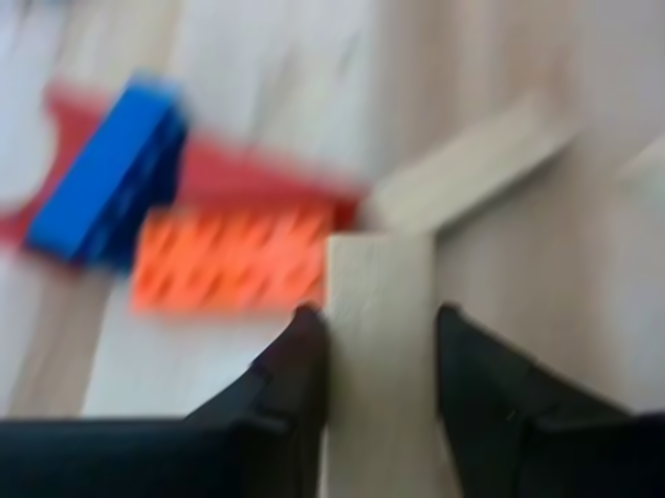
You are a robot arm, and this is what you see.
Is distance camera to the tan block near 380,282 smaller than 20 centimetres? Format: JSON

{"result": true}

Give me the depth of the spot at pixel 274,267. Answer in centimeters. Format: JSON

{"result_cm": 13.9}

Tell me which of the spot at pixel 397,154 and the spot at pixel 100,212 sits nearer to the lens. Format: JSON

{"result": "spot at pixel 100,212"}

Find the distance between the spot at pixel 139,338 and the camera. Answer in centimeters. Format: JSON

{"result_cm": 15.9}

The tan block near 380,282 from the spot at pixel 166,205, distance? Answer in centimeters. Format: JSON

{"result_cm": 9.6}

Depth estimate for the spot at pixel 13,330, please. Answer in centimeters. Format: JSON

{"result_cm": 16.3}

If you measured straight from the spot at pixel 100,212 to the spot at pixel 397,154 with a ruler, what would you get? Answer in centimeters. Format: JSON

{"result_cm": 10.8}

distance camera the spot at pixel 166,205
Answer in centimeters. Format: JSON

{"result_cm": 16.1}

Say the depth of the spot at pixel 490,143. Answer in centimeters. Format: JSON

{"result_cm": 15.9}

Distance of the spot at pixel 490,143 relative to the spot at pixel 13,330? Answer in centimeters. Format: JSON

{"result_cm": 18.7}

